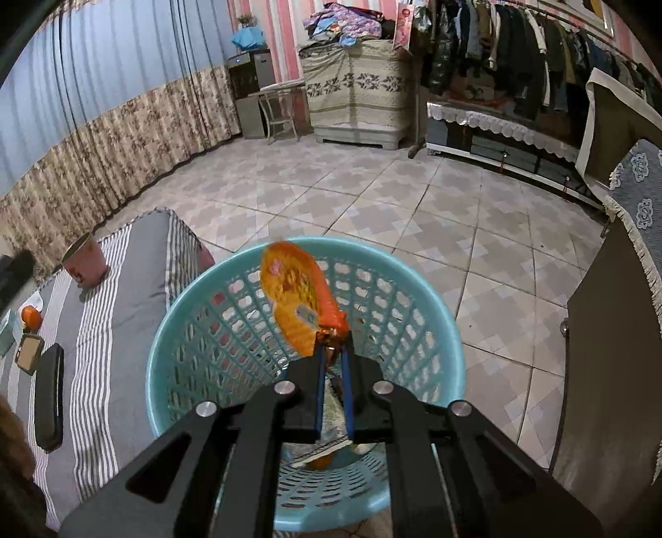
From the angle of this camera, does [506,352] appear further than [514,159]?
No

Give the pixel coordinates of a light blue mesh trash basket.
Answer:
[198, 331]

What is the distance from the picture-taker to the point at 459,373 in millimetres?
142

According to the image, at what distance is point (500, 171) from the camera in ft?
4.619

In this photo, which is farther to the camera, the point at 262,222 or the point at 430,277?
the point at 262,222

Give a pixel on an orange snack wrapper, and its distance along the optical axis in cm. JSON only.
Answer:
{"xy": [298, 298], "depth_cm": 17.8}

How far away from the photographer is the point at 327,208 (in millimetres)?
1219

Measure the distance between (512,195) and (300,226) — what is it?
126.1cm

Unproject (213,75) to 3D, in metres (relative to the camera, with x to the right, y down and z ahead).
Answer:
(-1.275, -2.111, 1.905)

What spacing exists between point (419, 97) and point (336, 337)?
206.3 cm

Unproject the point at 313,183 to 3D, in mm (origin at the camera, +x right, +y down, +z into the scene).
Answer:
(-108, -516, 1426)

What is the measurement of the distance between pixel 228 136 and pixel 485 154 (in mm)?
2612

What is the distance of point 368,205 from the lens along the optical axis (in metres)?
1.207

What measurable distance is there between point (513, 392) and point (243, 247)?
115.6cm

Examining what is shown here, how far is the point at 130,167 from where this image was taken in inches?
66.66

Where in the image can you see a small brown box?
(29,352)

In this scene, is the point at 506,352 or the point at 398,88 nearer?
the point at 506,352

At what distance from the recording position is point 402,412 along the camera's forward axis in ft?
0.211

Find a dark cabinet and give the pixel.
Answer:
(608, 372)

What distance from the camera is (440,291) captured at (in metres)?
0.807

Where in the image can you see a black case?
[49, 401]

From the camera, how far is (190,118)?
2000 millimetres
